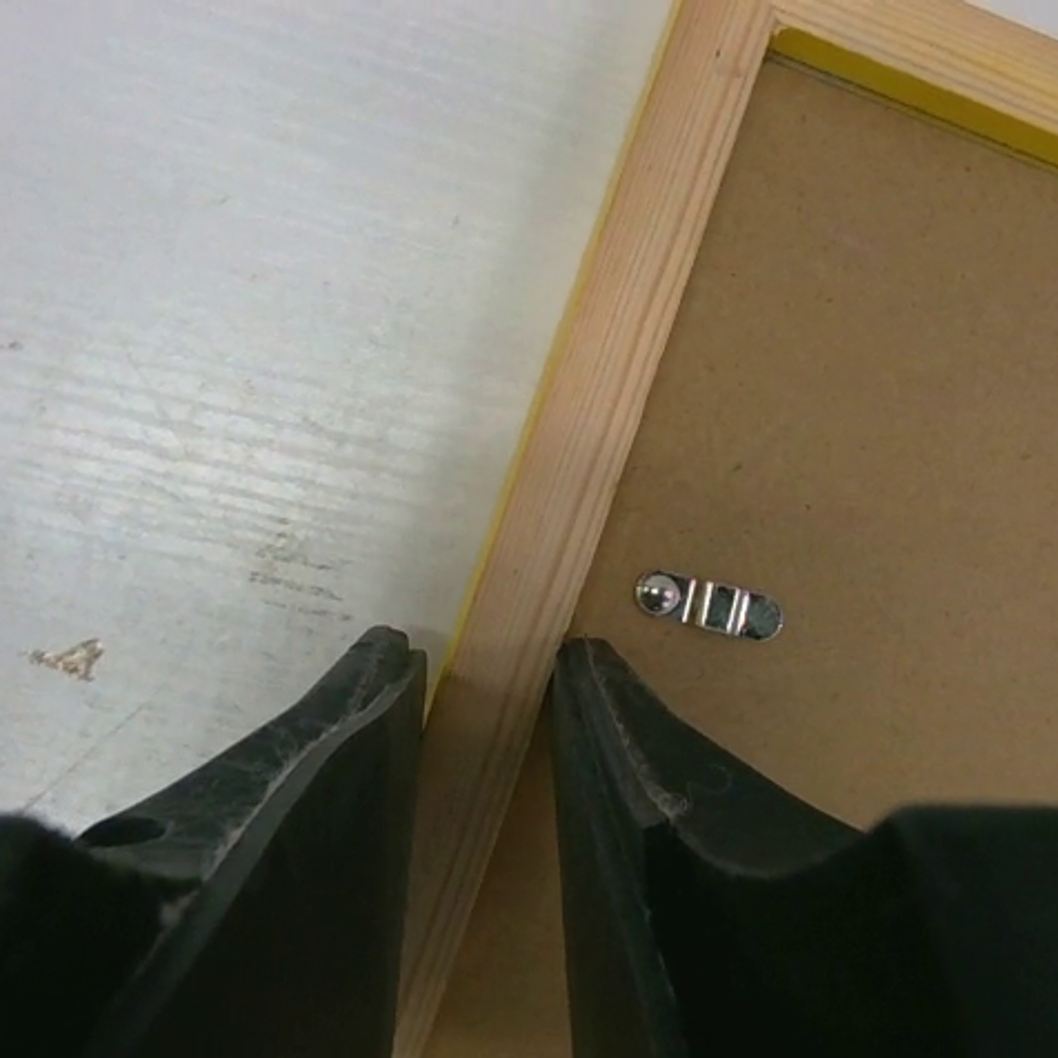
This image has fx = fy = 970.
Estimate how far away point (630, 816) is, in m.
0.078
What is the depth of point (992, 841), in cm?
3.3
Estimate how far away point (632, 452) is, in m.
0.152
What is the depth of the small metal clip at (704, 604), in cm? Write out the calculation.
Actual size ~ 2.4 cm
Edge pixels: (635, 587), (780, 623)
Size in the image = sqrt((780 - 635)**2 + (623 - 587)**2) = 149 px
Distance from the camera = focal length * actual size / size in the image = 970 * 2.4 / 149 = 15.6 cm
